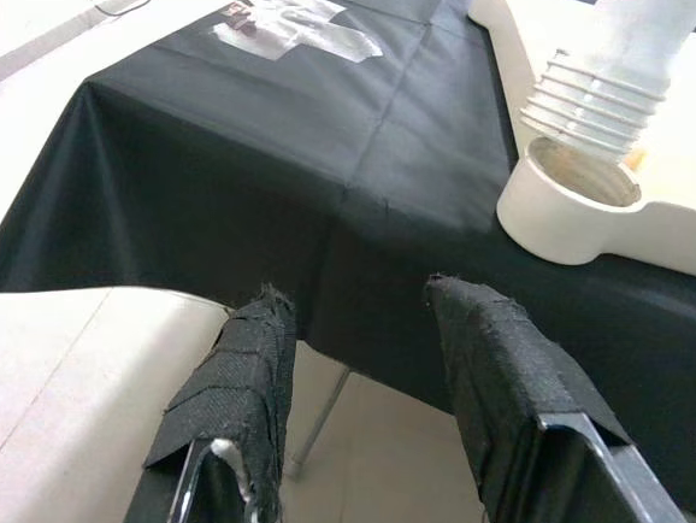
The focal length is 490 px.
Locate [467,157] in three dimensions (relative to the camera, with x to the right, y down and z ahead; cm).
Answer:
(7.4, -6.4, 29.9)

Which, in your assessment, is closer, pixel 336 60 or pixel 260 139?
pixel 260 139

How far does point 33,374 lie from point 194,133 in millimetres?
717

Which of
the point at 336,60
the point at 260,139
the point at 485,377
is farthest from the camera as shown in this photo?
the point at 336,60

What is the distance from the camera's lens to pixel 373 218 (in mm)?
252

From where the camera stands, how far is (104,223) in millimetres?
286

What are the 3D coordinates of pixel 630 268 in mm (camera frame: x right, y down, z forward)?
(144, 3, 250)

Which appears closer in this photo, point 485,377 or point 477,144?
point 485,377

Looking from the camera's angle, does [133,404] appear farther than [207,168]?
Yes

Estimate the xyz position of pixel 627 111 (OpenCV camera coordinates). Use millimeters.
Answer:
(117, -63, 203)

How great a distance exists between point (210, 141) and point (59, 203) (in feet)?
0.304

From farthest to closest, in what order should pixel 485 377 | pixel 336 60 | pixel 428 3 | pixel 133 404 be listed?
pixel 133 404, pixel 428 3, pixel 336 60, pixel 485 377

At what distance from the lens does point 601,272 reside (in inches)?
9.65

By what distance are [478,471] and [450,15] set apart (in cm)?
50.5

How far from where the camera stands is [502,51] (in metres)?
0.394

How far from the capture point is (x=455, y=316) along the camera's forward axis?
0.293ft

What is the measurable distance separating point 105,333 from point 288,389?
0.879m

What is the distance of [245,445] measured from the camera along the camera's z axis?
0.205 ft

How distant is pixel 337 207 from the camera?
9.96 inches

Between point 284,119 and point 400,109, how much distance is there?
0.086m

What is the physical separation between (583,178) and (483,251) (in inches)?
2.34

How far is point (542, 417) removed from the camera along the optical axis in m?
0.062

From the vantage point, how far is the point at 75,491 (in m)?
0.691
